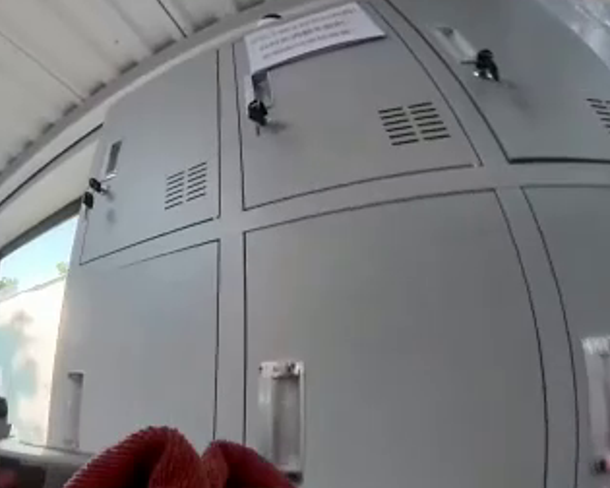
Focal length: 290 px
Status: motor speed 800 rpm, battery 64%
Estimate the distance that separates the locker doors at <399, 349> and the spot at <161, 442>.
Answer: 22cm
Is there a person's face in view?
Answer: No, there is no face in view.
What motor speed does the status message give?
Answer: 800 rpm
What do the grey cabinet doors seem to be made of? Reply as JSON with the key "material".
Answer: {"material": "metal"}
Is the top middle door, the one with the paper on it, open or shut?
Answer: The top middle door is shut.
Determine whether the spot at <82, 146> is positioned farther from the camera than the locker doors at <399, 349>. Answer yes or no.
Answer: Yes
